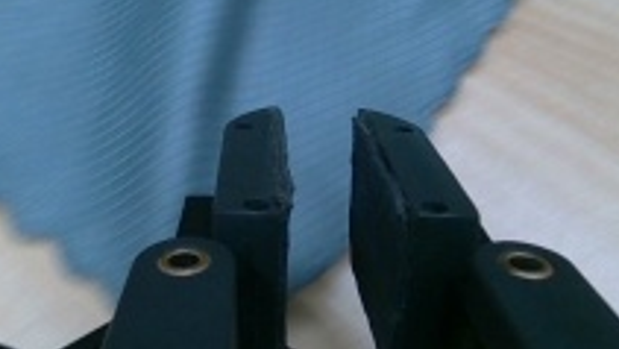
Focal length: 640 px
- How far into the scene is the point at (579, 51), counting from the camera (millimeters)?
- Approximately 159 mm.
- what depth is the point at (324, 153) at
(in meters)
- That's 0.144 m.
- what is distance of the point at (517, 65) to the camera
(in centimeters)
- I'd say 15.6 cm.
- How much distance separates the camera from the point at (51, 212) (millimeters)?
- I'd estimate 136 mm.
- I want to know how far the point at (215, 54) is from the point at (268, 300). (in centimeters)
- About 9.4 cm apart.
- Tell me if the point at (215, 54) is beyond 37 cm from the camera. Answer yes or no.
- No.
